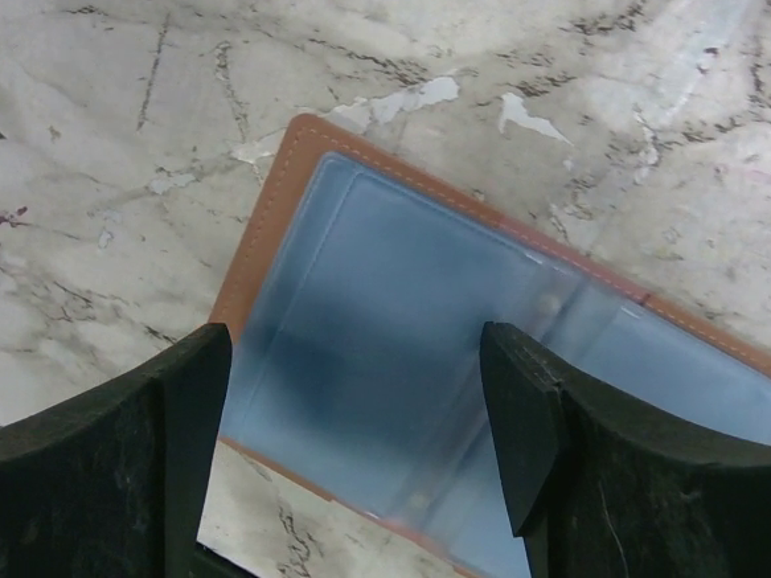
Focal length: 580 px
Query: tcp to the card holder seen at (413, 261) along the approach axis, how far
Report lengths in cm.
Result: approximately 1.9 centimetres
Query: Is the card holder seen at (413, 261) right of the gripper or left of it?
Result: right
